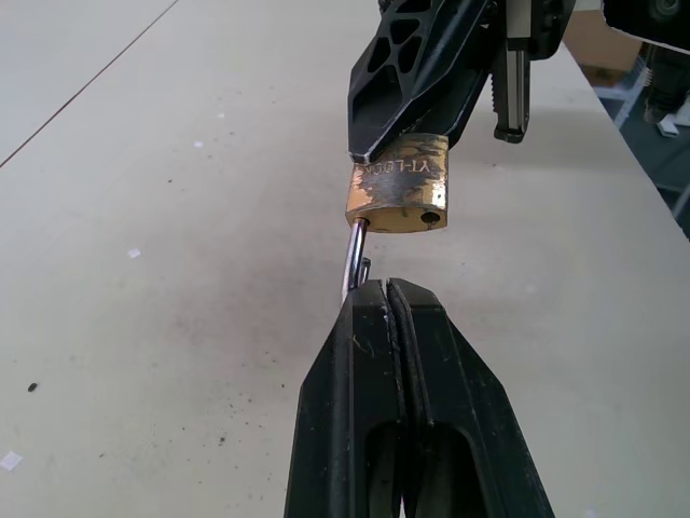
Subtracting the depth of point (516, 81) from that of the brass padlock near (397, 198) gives -4.2 centimetres.
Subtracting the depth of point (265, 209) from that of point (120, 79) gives 8.6 centimetres.
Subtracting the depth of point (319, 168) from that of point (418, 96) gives -15.0 centimetres.
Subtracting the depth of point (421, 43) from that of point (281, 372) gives 6.3 centimetres.
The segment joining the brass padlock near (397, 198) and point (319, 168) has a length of 16.0 centimetres.
